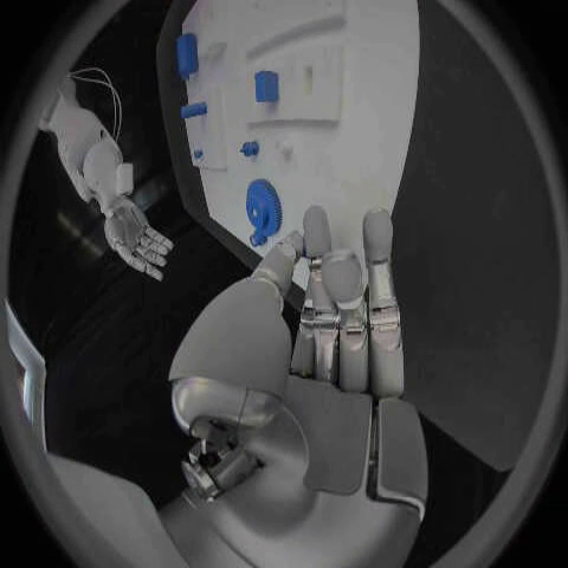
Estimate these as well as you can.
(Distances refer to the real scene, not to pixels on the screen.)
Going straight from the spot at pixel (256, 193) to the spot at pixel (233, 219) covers 4.4 inches.
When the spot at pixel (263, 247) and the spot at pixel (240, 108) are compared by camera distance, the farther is the spot at pixel (263, 247).
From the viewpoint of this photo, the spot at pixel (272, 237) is 8.5 inches away.
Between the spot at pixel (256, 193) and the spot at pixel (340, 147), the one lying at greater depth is the spot at pixel (256, 193).
